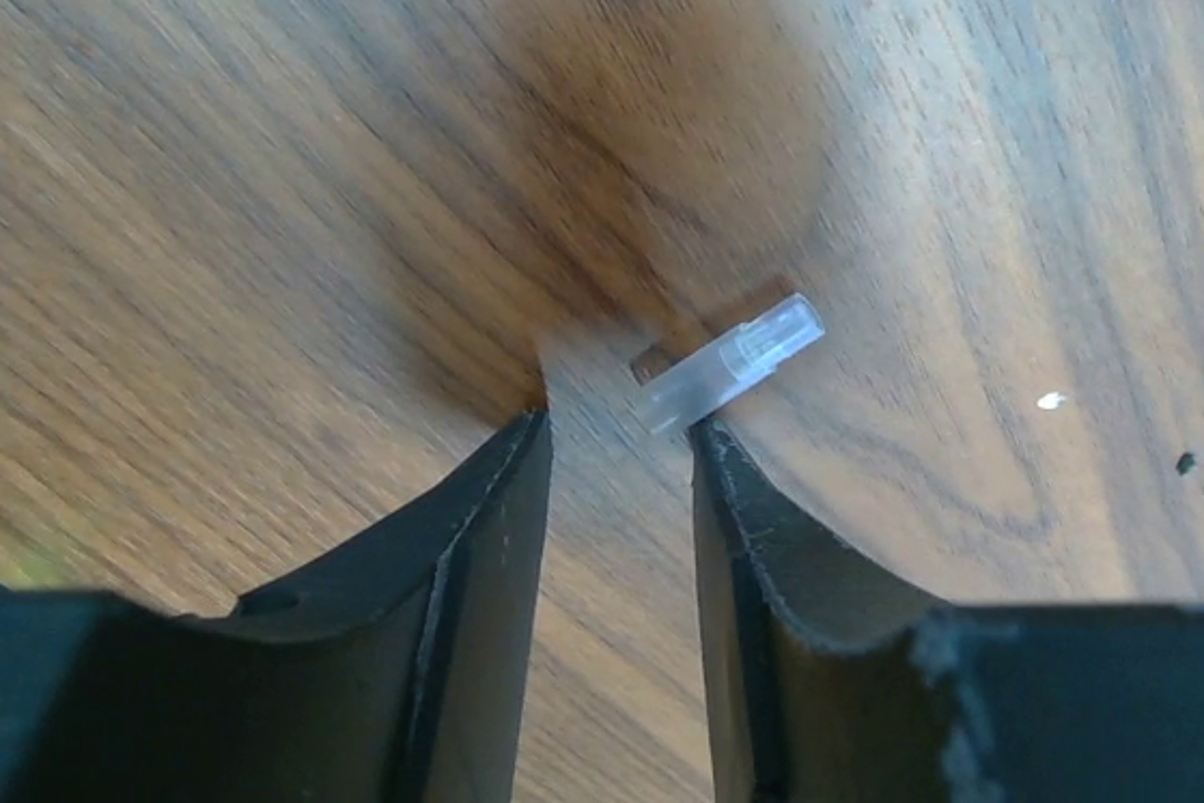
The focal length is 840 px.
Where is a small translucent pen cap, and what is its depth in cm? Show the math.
Position in the image: (739, 358)
Endpoints: (645, 418), (814, 312)
Span in pixels = sqrt((814 - 645)**2 + (418 - 312)**2) = 199 px
Real span ~ 3.6 cm
Depth = focal length * real span / span in pixels = 840 * 3.6 / 199 = 15.2 cm
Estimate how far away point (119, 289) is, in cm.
13.5
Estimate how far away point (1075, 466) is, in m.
0.16
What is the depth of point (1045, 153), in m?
0.13
